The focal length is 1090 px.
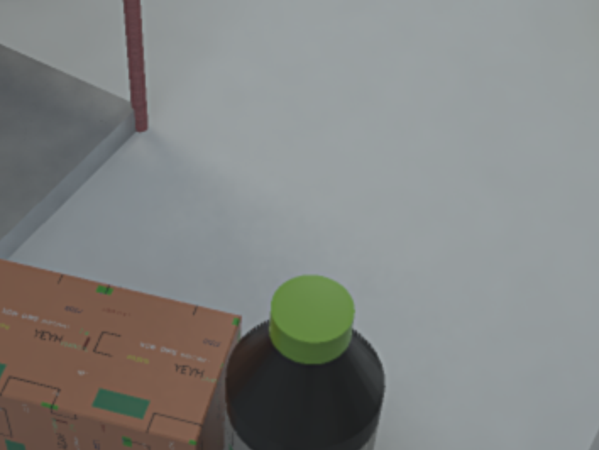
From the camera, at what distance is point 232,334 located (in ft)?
1.542

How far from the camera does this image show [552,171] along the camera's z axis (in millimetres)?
647

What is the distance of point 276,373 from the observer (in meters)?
0.397

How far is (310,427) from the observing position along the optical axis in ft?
1.308

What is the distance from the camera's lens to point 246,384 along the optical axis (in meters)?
0.407

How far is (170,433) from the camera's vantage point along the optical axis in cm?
43.6

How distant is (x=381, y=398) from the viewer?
16.38 inches
